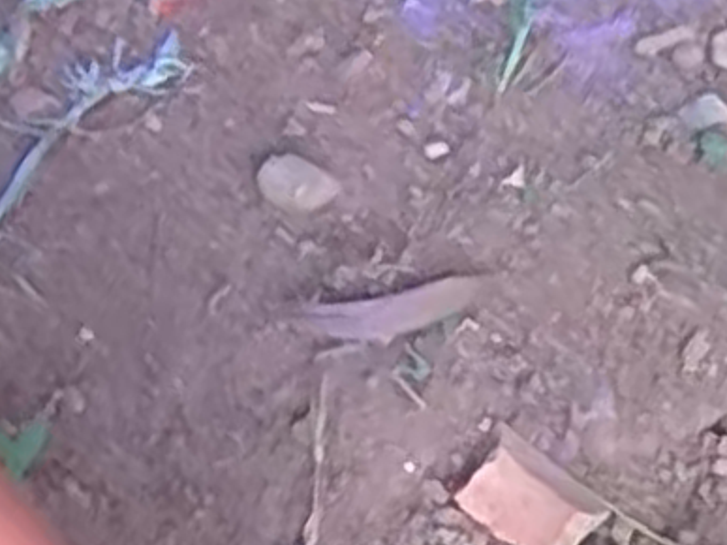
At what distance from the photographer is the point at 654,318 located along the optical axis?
634 millimetres

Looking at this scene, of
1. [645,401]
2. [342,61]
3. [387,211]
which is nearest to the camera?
[645,401]

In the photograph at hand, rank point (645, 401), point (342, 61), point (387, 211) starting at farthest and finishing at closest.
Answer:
point (342, 61) → point (387, 211) → point (645, 401)

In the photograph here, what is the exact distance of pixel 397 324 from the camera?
0.620 m

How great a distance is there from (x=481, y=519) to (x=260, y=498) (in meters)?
0.094

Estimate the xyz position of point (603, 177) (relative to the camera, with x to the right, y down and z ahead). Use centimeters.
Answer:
(12.0, -4.7, 69.0)

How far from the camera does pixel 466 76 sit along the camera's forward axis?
74.1cm

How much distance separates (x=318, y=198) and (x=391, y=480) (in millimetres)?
163

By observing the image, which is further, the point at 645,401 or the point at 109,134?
the point at 109,134

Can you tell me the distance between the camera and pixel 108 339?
0.634 meters

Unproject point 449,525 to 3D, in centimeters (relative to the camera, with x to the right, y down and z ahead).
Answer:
(3.6, 10.6, 57.0)

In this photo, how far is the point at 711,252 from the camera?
0.654 meters

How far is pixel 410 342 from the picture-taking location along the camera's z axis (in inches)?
24.15

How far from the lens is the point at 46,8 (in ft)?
2.621

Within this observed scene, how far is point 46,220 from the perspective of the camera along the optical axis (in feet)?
2.282

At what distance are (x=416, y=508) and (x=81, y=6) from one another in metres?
0.386

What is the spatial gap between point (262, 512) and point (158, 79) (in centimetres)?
28.7

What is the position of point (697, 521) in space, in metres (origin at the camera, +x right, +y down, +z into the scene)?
(0.143, 0.106, 0.584)

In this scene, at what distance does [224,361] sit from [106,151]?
0.542ft

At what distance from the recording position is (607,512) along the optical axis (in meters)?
0.571

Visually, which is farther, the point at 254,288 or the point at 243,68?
the point at 243,68

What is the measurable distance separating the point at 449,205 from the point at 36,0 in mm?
300

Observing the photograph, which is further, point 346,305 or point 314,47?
point 314,47
